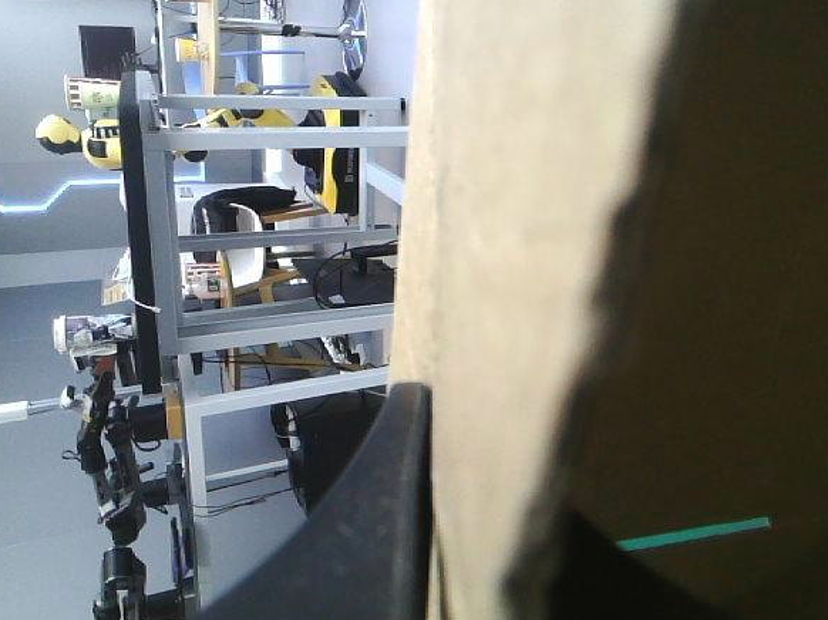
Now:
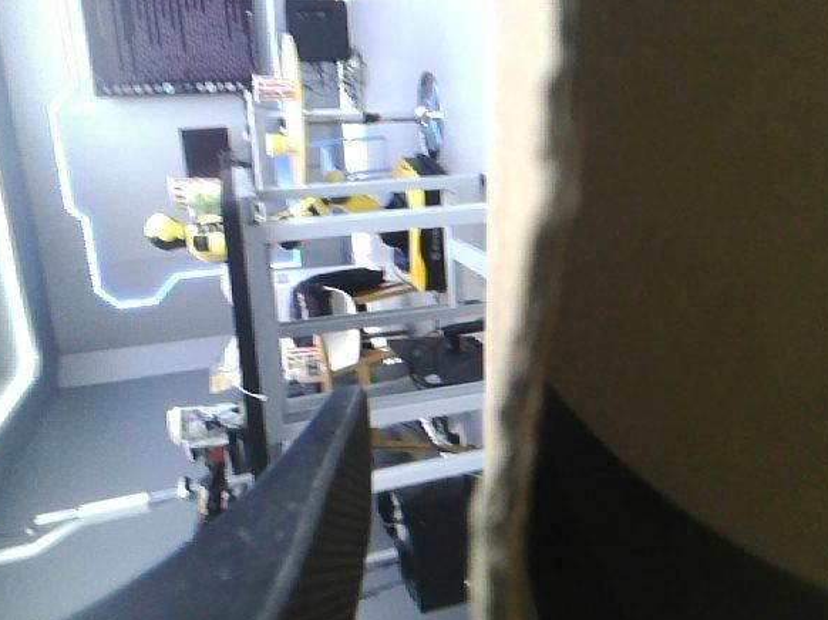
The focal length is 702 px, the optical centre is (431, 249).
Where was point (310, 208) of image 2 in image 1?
[219, 119]
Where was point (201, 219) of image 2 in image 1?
[97, 123]
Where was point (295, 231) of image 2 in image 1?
[201, 141]
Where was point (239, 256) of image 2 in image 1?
[138, 164]
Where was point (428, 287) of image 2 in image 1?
[339, 210]
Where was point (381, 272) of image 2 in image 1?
[291, 191]
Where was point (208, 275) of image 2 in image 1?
[103, 182]
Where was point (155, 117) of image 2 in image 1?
[52, 10]
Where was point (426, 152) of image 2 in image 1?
[346, 71]
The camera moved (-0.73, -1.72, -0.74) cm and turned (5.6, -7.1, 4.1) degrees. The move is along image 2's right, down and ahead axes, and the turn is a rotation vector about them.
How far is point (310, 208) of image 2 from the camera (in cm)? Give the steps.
In image 1: (219, 119)
Lens distortion: small
With the camera's turn undone = (219, 119) rotated by (-5.6, 7.1, -4.1) degrees = (307, 203)
Shift in y = 203 - 208 = -5 px, too small to triangulate
Estimated depth: about 359.4 cm
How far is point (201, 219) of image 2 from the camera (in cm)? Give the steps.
In image 1: (97, 123)
Lens distortion: small
With the camera's turn undone = (97, 123) rotated by (-5.6, 7.1, -4.1) degrees = (196, 217)
Shift in x = 196 - 201 = -5 px, too small to triangulate
Estimated depth: about 302.8 cm
